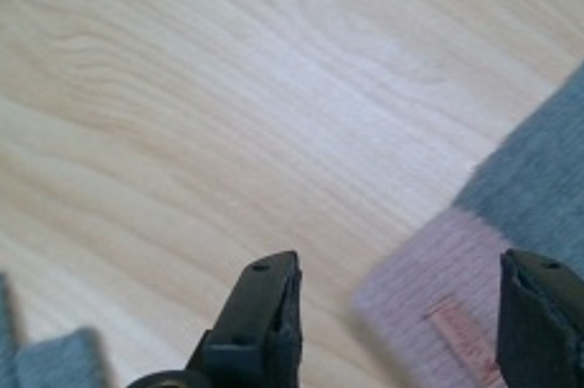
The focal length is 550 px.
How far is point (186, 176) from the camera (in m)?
0.21
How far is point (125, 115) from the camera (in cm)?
22.2
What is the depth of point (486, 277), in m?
0.18
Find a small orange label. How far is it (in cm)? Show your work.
Location: (455, 325)
Endpoints: (438, 302), (500, 383)
Size in pixels = √((500 − 438)² + (383 − 302)²) = 102 px
Real size ≈ 3.1 cm
Distance = focal length × real size ÷ size in pixels = 550 × 3.1 ÷ 102 = 16.7 cm
